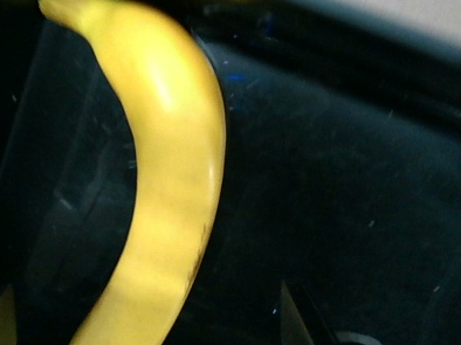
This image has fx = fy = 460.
What's the left-right, up-down, front-back correction to get the jaws on the banana near (163, 140) in cm? Round it.
Answer:
0 centimeters right, 5 centimeters up and 0 centimeters forward
